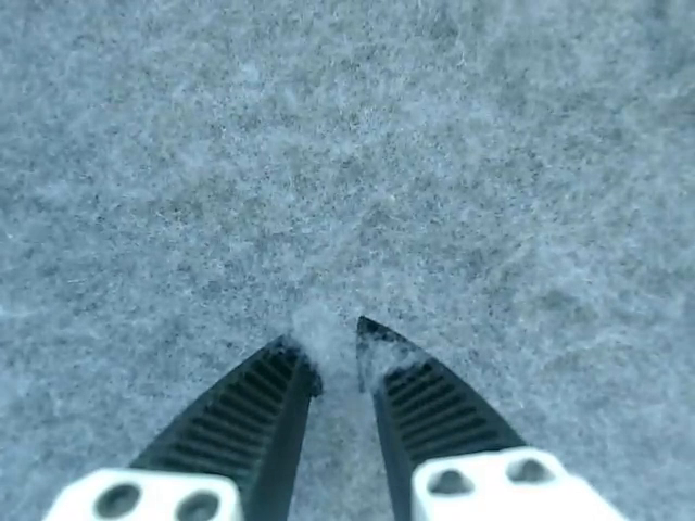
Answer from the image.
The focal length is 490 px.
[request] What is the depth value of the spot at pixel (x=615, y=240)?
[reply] 0.130 meters
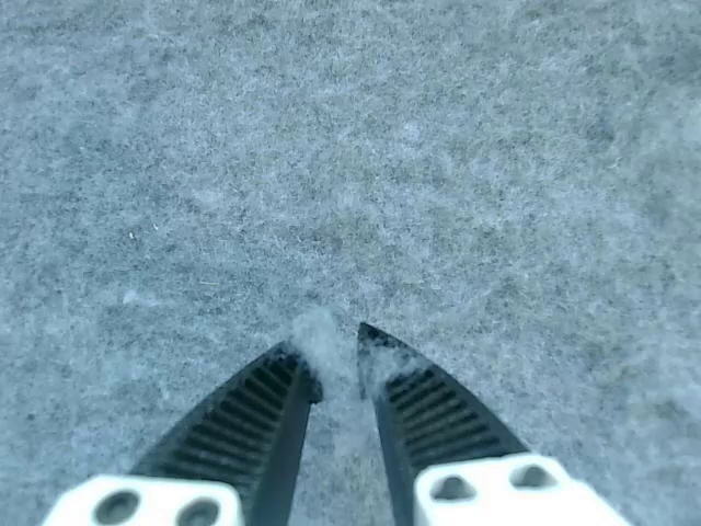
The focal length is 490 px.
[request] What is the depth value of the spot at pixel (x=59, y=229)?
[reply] 0.160 meters
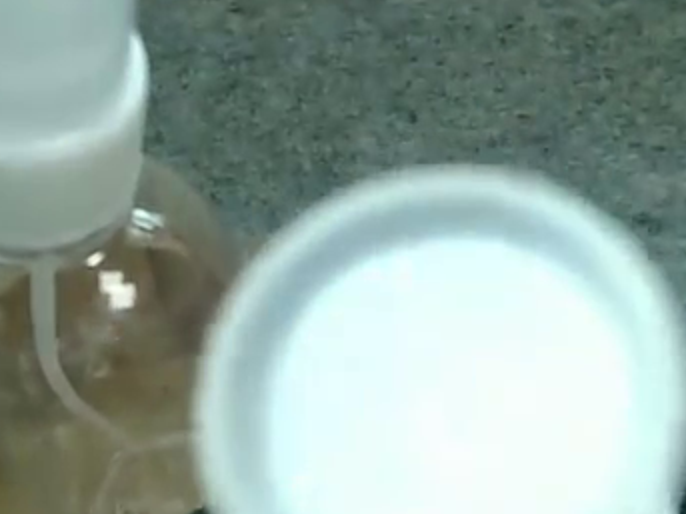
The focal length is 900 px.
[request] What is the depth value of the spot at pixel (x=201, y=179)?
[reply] 0.239 meters
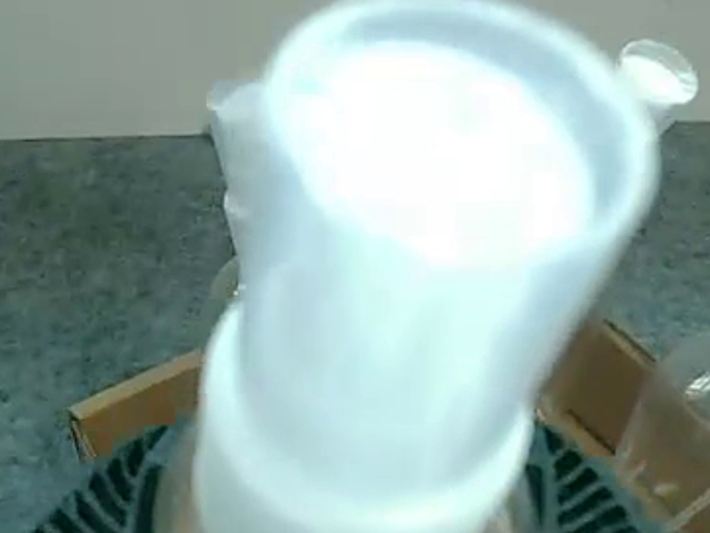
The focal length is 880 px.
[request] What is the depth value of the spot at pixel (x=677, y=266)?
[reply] 0.358 meters
